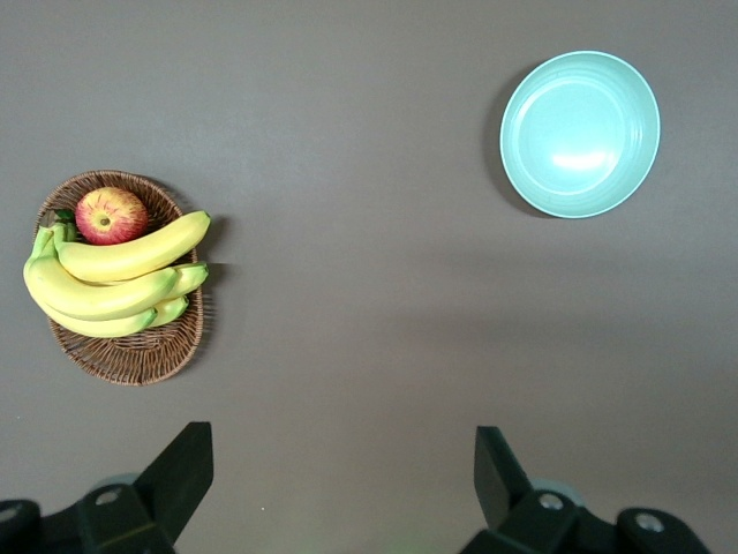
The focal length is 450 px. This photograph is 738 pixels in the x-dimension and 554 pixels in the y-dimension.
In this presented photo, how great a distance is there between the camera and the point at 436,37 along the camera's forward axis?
21.53 inches

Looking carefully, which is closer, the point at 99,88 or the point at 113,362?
the point at 99,88

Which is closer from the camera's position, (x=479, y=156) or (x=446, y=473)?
(x=479, y=156)

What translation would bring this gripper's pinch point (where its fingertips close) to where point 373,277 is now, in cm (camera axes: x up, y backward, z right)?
(6.8, -43.6, 1.1)

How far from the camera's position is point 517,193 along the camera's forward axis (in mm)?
582

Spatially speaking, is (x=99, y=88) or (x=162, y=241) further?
(x=99, y=88)

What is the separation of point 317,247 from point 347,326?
0.374 ft

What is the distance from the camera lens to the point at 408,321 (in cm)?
61.2

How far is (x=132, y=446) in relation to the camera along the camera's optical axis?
641 millimetres

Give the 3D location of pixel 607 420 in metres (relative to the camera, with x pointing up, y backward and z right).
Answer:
(-0.200, -0.641, 0.339)

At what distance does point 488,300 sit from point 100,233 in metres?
0.49

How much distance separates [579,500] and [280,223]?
59.4 cm

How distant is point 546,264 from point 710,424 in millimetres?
347

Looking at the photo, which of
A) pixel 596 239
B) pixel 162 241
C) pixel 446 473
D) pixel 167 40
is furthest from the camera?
pixel 446 473

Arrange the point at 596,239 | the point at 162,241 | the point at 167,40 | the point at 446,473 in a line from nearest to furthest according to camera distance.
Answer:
the point at 162,241 → the point at 167,40 → the point at 596,239 → the point at 446,473

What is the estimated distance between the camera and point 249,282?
1.968ft

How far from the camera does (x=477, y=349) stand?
0.62 m

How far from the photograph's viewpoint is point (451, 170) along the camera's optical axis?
576 mm

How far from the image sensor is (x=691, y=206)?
588 millimetres

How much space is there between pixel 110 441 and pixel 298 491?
28.1 cm

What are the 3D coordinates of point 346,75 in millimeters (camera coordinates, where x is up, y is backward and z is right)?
(256, -553, -32)

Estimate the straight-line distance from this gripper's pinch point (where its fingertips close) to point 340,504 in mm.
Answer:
567

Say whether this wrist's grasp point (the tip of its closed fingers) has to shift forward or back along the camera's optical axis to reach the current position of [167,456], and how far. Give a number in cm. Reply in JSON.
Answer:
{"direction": "back", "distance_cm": 4.1}

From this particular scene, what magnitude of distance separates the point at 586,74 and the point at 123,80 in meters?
0.57

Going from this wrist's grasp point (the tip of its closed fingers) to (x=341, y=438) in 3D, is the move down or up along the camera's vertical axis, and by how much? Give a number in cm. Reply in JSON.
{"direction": "down", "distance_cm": 16.2}

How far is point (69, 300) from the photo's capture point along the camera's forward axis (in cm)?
49.3

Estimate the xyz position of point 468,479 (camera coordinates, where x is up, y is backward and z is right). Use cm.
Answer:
(-29.1, -65.6, 14.2)
